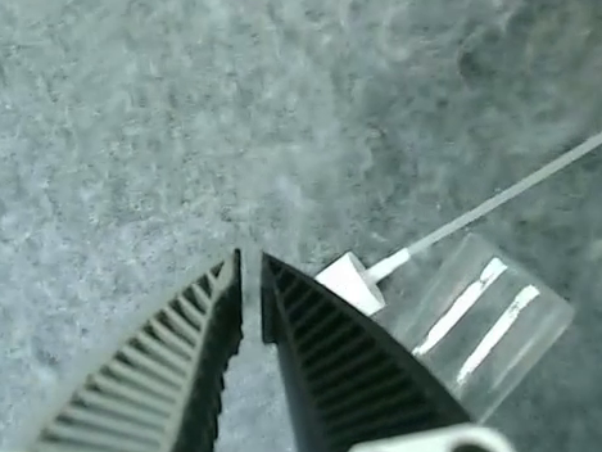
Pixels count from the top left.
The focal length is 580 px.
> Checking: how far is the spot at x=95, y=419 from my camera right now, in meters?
0.09 m
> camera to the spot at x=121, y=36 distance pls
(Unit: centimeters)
23 cm
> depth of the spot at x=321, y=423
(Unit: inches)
4 in
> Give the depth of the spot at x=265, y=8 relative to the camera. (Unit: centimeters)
22 cm
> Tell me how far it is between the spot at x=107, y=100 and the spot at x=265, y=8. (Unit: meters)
0.07 m
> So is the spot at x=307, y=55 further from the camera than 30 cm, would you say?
no
